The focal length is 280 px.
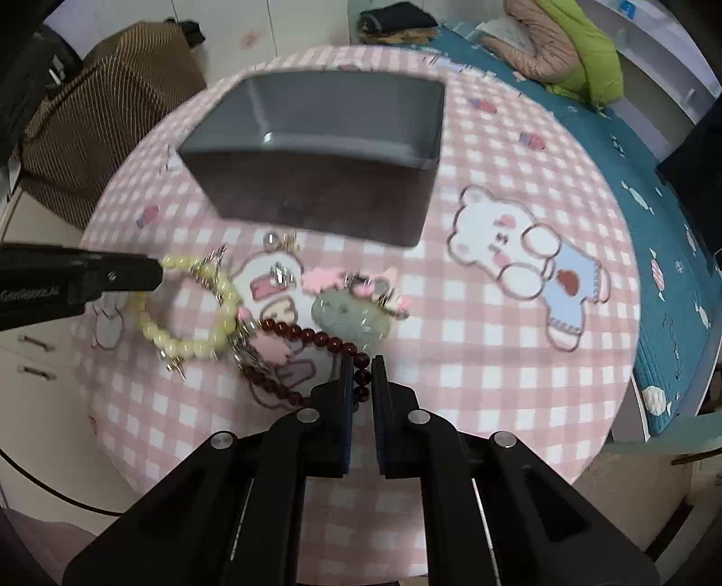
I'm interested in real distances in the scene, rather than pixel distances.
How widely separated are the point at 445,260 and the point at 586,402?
0.133 meters

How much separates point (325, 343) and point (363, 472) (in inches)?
2.81

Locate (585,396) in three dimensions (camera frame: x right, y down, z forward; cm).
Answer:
(14.1, 6.5, 12.3)

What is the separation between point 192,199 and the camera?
0.619 feet

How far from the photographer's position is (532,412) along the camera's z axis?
0.410ft

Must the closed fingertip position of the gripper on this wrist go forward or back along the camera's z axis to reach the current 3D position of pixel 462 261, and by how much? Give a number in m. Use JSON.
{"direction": "forward", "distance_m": 0.030}

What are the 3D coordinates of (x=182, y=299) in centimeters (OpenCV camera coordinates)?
(-11.7, 0.4, 15.7)

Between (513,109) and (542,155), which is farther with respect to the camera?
(513,109)

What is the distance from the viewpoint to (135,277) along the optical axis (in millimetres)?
107

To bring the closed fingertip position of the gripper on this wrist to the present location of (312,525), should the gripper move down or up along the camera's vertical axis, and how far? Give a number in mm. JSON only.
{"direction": "down", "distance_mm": 87}

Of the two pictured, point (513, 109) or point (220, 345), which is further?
point (513, 109)

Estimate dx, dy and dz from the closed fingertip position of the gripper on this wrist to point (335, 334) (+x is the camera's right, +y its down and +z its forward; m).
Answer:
(-0.014, -0.015, 0.017)

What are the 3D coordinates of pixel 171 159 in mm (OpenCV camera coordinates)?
(-195, -139, 214)

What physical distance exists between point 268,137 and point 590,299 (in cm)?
28.4

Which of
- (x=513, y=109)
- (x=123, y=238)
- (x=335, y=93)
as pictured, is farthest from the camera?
(x=513, y=109)

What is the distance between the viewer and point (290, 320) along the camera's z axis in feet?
0.492

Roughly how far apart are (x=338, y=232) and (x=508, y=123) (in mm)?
216

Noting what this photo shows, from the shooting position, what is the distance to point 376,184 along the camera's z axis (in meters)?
0.119

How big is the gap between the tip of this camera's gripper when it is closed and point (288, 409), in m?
0.045

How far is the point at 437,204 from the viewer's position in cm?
17.5

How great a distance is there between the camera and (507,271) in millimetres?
156

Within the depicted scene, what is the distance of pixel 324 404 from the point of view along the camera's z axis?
0.275ft

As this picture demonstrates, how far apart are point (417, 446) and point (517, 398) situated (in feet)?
0.316

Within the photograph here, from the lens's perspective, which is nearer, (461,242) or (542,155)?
(461,242)

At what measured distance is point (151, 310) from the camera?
0.155 metres

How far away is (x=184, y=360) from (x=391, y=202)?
150mm

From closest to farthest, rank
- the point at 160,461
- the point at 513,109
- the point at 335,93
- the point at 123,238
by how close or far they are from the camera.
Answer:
1. the point at 160,461
2. the point at 335,93
3. the point at 123,238
4. the point at 513,109
